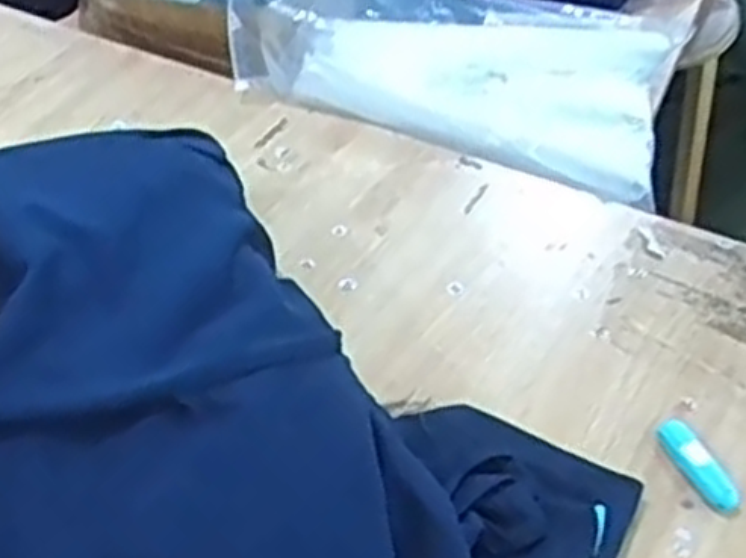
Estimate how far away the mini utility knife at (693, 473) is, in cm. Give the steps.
Opposite edges: (662, 422), (736, 513)
True span across the view ≈ 7.4 cm
Apparent span = √((736 − 662)² + (513 − 422)²) = 117 px
Focal length ≈ 1040 px
Distance = focal length × true span ÷ apparent span = 1040 × 7.4 ÷ 117 = 65.8 cm
